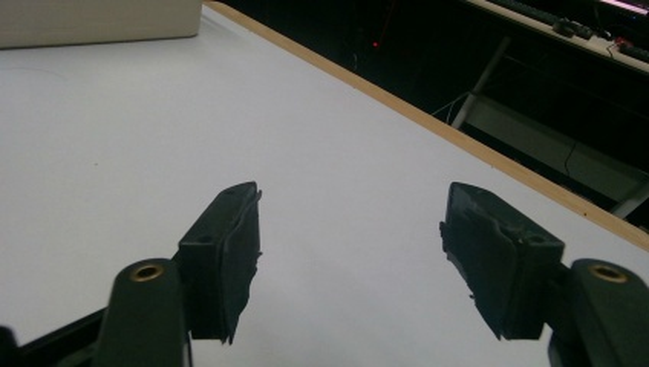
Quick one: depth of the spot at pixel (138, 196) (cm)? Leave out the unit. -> 21.2
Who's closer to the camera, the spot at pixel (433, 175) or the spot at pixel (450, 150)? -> spot at pixel (433, 175)
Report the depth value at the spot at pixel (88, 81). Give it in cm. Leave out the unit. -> 29.6
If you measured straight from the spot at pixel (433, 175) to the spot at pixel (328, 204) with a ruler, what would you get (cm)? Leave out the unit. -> 13.3
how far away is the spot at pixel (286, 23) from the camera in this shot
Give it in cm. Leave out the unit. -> 150.6
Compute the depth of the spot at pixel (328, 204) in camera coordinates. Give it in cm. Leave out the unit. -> 25.5
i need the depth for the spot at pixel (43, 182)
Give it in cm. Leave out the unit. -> 20.1
